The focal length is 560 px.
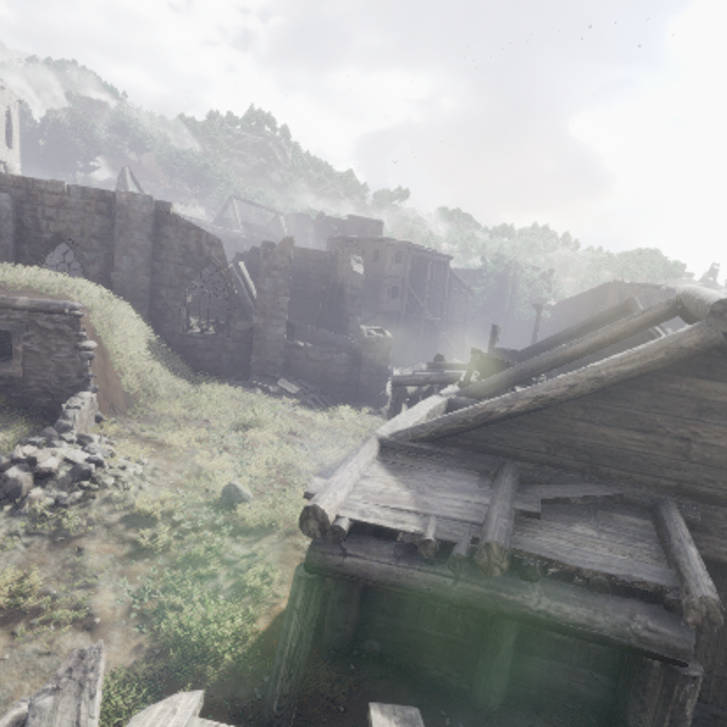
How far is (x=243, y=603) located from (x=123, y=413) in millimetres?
8624

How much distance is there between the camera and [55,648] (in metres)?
8.70

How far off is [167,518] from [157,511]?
0.86ft

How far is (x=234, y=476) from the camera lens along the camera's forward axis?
14332mm

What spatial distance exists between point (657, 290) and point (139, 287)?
4501 cm

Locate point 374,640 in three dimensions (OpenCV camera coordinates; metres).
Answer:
(0.21, 4.58, 8.93)

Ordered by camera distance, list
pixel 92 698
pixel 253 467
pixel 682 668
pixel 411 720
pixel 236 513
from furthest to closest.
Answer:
pixel 253 467
pixel 236 513
pixel 682 668
pixel 411 720
pixel 92 698

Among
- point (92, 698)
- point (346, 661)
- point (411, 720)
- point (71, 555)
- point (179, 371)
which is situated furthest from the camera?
point (179, 371)

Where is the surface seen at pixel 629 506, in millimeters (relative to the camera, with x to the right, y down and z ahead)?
(3838, 2068, 7610)

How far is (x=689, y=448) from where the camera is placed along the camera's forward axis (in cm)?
743

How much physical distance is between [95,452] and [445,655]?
9188mm

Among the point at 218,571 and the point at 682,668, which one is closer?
the point at 682,668

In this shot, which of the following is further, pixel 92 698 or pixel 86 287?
pixel 86 287

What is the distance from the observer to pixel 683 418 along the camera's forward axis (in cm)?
740

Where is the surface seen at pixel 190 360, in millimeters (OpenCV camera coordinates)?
(-7110, 5, 24407)

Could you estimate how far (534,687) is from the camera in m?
8.11

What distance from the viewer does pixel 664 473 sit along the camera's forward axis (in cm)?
759

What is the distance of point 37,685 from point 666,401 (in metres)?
9.72

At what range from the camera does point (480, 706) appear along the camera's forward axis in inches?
314

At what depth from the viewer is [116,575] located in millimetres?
10352

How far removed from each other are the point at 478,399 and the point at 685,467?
581 centimetres

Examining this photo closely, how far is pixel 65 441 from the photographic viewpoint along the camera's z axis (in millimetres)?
13689
